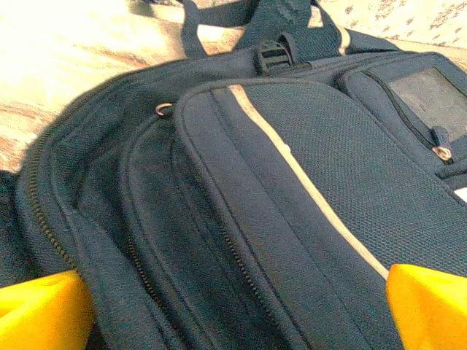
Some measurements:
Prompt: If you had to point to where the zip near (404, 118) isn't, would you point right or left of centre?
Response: Left

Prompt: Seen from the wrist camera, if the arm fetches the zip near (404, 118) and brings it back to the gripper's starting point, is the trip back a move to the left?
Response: Yes

